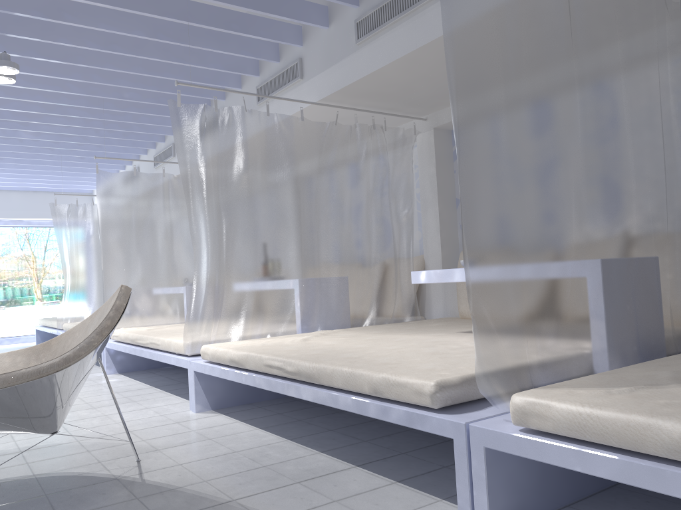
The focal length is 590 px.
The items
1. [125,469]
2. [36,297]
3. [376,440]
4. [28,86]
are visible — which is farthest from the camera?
[36,297]

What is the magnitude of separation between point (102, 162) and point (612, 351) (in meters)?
7.28

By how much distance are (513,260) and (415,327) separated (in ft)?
6.43

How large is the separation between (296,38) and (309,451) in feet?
9.85

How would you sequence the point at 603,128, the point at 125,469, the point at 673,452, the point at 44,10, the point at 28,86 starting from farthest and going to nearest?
the point at 28,86 > the point at 44,10 > the point at 125,469 > the point at 603,128 > the point at 673,452

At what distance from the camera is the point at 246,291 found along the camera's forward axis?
3.71 metres

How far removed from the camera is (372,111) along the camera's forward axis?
440cm

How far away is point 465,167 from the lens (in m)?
1.74

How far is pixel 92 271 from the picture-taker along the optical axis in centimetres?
736

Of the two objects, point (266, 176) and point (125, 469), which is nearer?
point (125, 469)

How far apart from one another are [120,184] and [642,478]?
202 inches

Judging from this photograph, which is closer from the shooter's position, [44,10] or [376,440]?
[376,440]

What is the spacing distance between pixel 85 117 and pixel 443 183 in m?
3.58

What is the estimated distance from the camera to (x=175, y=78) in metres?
4.85

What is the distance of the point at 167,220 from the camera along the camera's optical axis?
18.7 feet

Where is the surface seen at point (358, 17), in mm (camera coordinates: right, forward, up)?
(112, 3759, 1516)

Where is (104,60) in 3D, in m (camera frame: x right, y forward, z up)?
(-1.82, 4.53, 1.50)

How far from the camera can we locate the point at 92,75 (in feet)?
15.8

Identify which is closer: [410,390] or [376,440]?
[410,390]

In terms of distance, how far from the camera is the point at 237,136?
3.74 m

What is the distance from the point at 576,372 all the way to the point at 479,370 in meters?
0.54

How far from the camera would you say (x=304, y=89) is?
4.32 meters

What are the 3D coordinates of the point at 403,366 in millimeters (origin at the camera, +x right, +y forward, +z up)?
(228, 2141, -404)
